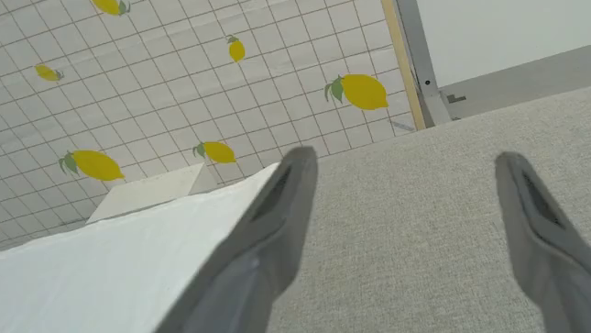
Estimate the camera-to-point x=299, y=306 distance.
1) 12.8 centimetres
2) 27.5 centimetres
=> 2
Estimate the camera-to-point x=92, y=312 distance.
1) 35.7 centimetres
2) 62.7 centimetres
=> 1
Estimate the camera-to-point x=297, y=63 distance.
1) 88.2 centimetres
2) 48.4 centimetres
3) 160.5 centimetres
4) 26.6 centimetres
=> 1
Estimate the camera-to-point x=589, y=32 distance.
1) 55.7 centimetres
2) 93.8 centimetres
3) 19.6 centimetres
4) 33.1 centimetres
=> 2
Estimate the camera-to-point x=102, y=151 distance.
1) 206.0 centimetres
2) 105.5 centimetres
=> 2
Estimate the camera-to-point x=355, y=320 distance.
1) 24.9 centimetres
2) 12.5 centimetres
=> 1
